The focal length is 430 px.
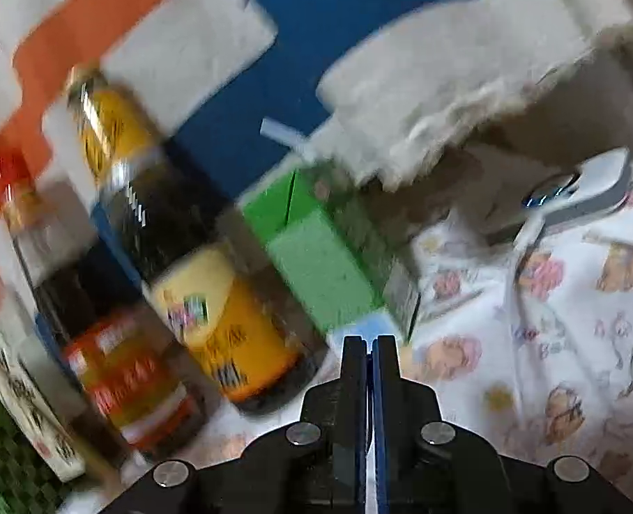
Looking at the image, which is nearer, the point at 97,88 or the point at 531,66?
the point at 531,66

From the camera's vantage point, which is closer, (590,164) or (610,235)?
(610,235)

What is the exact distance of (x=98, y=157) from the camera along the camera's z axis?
0.755ft

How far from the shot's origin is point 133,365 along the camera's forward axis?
271mm

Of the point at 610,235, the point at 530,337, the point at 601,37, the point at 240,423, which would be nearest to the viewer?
the point at 601,37

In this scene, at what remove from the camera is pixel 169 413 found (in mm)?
275

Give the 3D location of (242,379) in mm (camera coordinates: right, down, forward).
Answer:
(-44, 70, 237)

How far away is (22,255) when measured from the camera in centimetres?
27.0

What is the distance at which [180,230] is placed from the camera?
23.4cm

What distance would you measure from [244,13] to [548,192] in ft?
0.743

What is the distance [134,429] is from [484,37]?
0.314 meters

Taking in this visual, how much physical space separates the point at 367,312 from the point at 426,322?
0.034 meters

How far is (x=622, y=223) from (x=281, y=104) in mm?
214

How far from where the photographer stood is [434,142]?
0.509 ft

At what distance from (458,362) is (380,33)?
161mm

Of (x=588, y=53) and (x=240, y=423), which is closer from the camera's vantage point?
(x=588, y=53)

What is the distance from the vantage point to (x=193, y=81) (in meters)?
0.260

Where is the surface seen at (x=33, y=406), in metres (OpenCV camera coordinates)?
(-0.232, 0.122, 0.276)

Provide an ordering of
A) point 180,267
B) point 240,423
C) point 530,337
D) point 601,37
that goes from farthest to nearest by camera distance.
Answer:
1. point 240,423
2. point 180,267
3. point 530,337
4. point 601,37

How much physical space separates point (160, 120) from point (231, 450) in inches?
8.36

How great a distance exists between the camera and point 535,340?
20.3 cm

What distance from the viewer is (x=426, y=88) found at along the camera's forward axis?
151 mm

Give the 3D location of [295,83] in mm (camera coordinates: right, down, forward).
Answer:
(-15, -110, 258)
